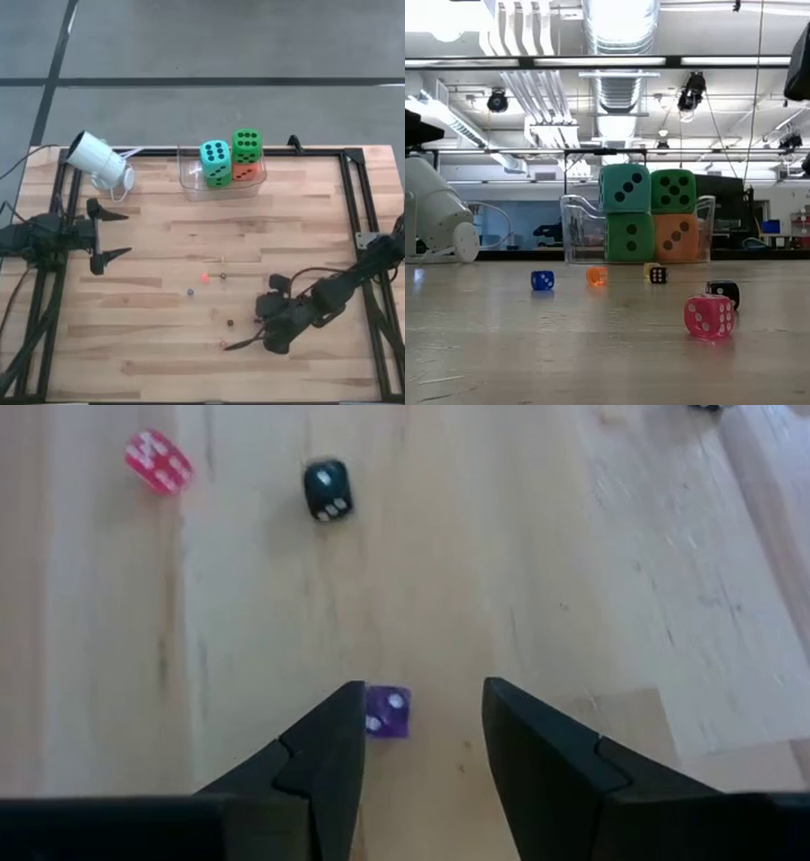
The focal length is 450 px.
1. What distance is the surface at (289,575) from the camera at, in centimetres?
14.0 cm
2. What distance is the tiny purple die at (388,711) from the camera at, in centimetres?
11.7 cm
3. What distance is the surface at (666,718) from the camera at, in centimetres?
12.8 cm
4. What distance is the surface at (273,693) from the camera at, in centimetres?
13.1 cm
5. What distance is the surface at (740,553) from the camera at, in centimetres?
13.9 cm
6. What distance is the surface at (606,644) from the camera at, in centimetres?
13.3 cm
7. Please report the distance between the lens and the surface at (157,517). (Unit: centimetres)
14.6 cm
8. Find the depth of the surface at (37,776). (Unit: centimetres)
12.7 cm
